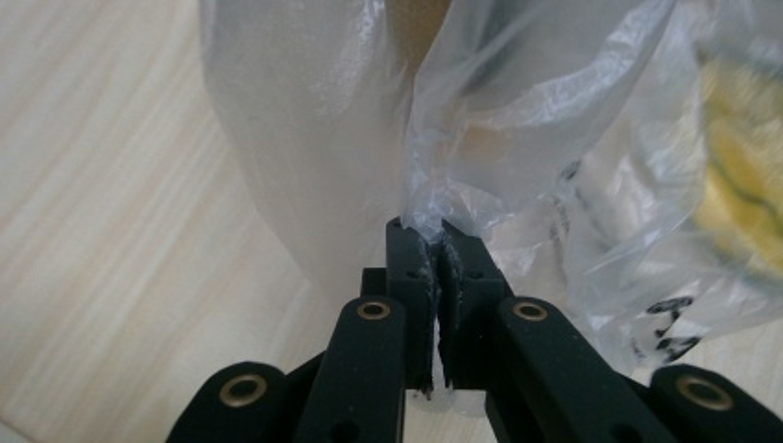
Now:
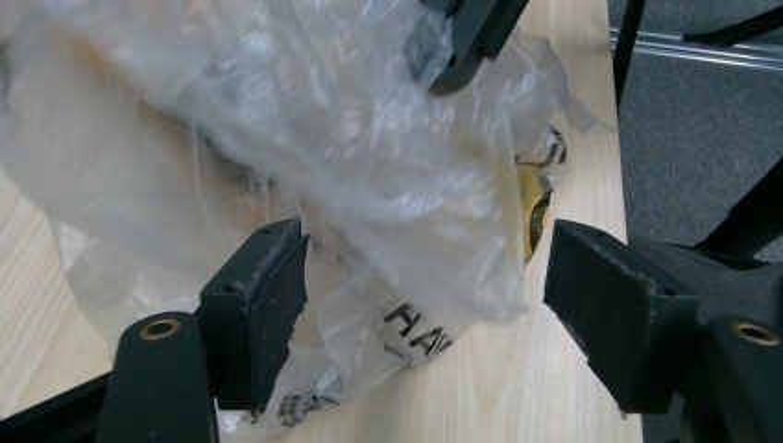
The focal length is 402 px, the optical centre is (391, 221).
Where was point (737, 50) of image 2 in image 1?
out of view
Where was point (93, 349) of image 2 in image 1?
[225, 251]
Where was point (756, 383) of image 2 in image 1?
on the gripper
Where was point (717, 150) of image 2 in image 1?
out of view
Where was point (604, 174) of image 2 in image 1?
out of view
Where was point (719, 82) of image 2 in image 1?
out of view
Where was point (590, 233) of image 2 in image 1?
on the gripper
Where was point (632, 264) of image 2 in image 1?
on the gripper
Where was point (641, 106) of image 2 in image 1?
out of view
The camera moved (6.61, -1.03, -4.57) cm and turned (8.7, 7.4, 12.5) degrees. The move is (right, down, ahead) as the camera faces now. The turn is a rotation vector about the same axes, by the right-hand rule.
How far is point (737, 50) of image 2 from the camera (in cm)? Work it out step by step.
In image 1: out of view, so can't triangulate
Estimated depth ≈ 112.3 cm
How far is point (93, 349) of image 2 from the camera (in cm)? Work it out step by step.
In image 1: (225, 251)
Lens distortion: small
With the camera's turn undone = (225, 251) rotated by (-8.7, -7.4, -12.5) degrees = (173, 362)
Parallax in x = 173 − 93 = 80 px
Pixels from centre = 173 − 391 = -218 px
Depth = (focal length × move right − pixels from centre × move ahead) ÷ parallax = (402 × 6.61 − (-218) × (-4.57)) ÷ 80 = (2657.22 − 996.26) ÷ 80 = 1660.96 ÷ 80 = 20.8 cm
